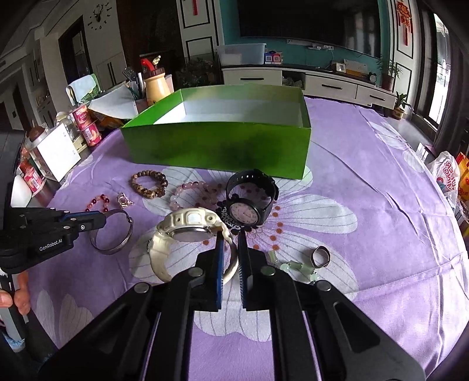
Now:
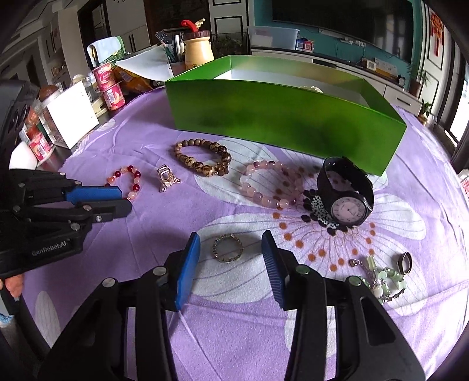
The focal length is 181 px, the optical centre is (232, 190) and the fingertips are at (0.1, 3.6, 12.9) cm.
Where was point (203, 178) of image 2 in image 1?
[148, 199]
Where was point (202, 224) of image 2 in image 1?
[142, 232]
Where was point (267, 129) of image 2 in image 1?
[200, 156]
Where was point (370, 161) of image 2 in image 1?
[288, 168]
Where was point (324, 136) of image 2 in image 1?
[247, 154]
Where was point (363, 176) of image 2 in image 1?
[271, 183]
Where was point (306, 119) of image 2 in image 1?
[229, 144]
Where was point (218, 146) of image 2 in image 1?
[159, 175]
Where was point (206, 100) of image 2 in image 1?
[152, 140]
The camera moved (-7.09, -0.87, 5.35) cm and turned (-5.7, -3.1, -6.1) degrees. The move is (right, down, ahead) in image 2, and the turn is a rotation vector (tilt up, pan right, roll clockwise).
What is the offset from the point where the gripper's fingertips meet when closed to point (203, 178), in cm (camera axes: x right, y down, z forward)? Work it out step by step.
Match in image 1: (148, 199)
Lens distortion: too large to triangulate
Estimated depth ≈ 17.3 cm
Right of the camera = (x - centre x) × depth / focal length = (203 - 232) × 17.3 / 181 = -2.8 cm
Down from the camera = (y - centre y) × depth / focal length = (178 - 190) × 17.3 / 181 = -1.1 cm
Offset = (right, down, depth) - fingertips = (-2.8, -1.1, 17.3) - (0.1, 3.6, 12.9) = (-2.9, -4.7, 4.4) cm
Would closing now pinch that exact spot? no
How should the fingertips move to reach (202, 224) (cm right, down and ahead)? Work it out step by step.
Match in image 1: (142, 232)
Lens distortion: too large to triangulate
Estimated depth ≈ 14.1 cm
Right of the camera = (x - centre x) × depth / focal length = (202 - 232) × 14.1 / 181 = -2.3 cm
Down from the camera = (y - centre y) × depth / focal length = (224 - 190) × 14.1 / 181 = 2.6 cm
Offset = (right, down, depth) - fingertips = (-2.3, 2.6, 14.1) - (0.1, 3.6, 12.9) = (-2.4, -1.0, 1.2) cm
Would closing now pinch that exact spot? maybe
